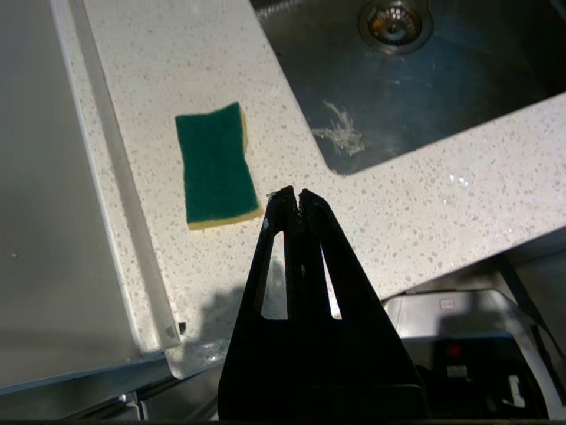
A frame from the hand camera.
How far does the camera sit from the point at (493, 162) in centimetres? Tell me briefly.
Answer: 32.1 cm, roughly.
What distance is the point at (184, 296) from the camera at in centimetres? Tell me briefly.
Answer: About 28.9 cm.
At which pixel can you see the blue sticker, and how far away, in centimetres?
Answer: I can't spot any blue sticker.
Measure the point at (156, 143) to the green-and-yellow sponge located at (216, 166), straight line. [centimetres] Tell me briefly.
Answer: roughly 6.5 cm
